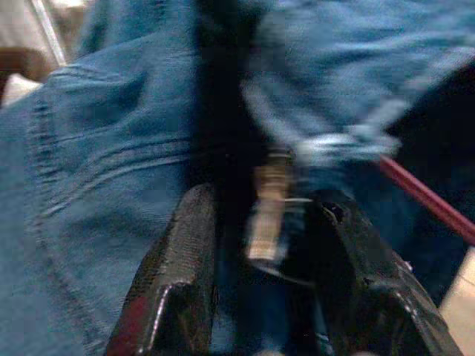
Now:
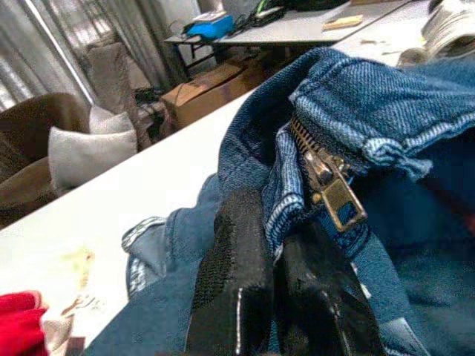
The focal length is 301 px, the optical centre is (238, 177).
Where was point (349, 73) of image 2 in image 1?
moved
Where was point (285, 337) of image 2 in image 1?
on the gripper
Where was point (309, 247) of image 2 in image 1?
on the gripper
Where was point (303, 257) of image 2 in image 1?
on the gripper
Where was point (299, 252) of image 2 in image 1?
on the gripper
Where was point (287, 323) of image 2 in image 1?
on the gripper
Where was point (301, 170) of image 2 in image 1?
moved
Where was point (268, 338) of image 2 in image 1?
on the gripper
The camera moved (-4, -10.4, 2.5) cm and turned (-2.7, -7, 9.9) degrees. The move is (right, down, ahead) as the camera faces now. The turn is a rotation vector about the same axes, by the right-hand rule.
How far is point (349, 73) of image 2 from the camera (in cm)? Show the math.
In image 1: it moved, so can't triangulate
Estimated depth: about 6.8 cm
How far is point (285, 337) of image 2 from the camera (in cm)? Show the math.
In image 1: it moves with the camera, so can't triangulate
Estimated depth: about 6.5 cm
